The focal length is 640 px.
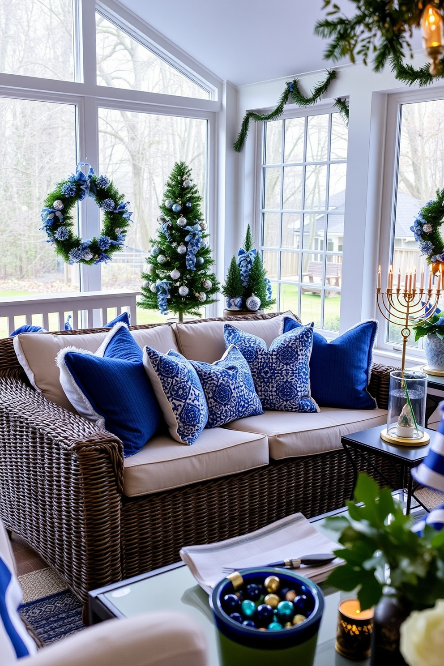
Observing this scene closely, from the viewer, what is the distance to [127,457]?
7.41 ft

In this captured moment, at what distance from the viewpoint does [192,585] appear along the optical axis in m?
1.65

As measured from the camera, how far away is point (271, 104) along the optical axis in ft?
15.7

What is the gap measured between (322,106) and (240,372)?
257 cm

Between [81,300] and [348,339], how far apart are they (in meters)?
1.66

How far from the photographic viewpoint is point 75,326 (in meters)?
3.76

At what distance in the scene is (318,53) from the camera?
422 cm

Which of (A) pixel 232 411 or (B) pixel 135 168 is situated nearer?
(A) pixel 232 411

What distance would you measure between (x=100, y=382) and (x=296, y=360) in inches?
38.4

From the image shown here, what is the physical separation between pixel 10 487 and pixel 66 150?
2.87 m

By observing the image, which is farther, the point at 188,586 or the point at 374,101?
the point at 374,101

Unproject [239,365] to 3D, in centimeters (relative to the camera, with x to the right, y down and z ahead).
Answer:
(7, 14, 280)

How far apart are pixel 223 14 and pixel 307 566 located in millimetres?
3715

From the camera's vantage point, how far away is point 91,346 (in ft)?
8.82

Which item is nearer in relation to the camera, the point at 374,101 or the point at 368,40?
the point at 368,40

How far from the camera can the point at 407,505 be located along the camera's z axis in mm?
2141

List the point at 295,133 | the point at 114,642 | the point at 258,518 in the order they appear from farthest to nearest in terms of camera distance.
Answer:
the point at 295,133 → the point at 258,518 → the point at 114,642

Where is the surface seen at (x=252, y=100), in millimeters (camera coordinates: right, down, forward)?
(237, -1795, 4984)

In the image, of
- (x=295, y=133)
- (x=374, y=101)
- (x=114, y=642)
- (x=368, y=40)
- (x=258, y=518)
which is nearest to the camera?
(x=114, y=642)

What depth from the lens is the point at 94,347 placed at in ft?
8.82

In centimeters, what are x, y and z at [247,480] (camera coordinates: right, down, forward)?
(10, 57, 249)

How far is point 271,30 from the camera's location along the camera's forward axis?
4.16 m

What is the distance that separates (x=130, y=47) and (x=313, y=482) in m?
3.57
